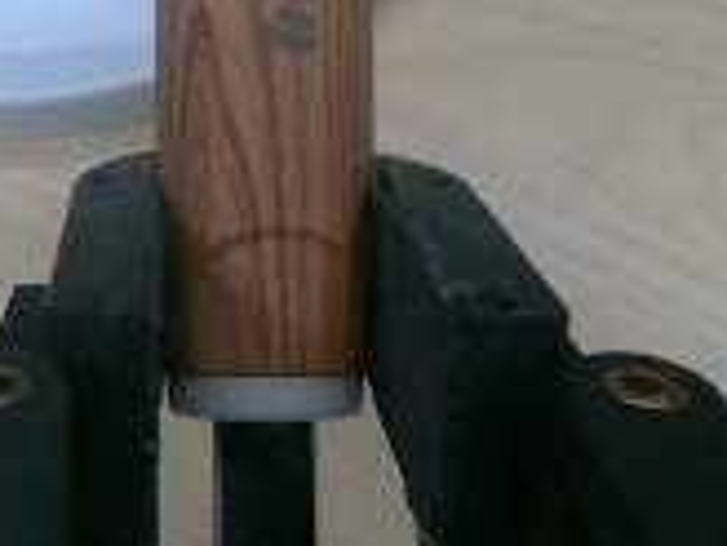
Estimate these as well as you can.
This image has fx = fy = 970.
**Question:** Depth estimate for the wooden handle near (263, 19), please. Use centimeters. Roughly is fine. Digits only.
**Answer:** 8

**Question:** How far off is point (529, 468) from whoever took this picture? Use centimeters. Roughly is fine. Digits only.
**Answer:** 8

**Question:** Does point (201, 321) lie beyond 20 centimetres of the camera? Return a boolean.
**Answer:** false

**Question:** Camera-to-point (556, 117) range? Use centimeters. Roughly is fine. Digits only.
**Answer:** 19

